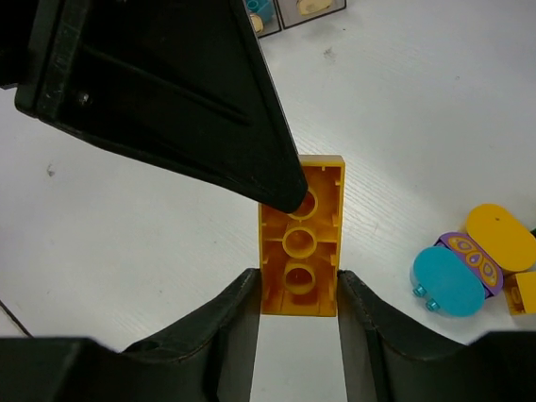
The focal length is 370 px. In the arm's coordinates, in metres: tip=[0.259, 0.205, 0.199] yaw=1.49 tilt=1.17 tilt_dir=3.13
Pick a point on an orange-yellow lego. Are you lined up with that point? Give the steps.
Orange-yellow lego: pixel (299, 242)
Spot straight below the gripper: (297, 276)
Error right in the picture ≈ 0.002 m
Error up in the picture ≈ 0.012 m
Picture right, in the arm's axes = (cos(yaw), sin(yaw)) = (cos(1.49), sin(1.49)) = (0.081, 0.997)
Picture up, in the arm's axes = (-sin(yaw), cos(yaw)) = (-0.997, 0.081)
Move = error right × picture right + error up × picture up = 0.002 × (0.081, 0.997) + 0.012 × (-0.997, 0.081) = (-0.012, 0.003) m
Goal = tip + move = (0.259, 0.205) + (-0.012, 0.003) = (0.247, 0.208) m
Distance to move = √((-0.012)² + 0.003²) = 0.012 m
Lined up (within 0.02 m)? 0.012 < 0.02, so yes
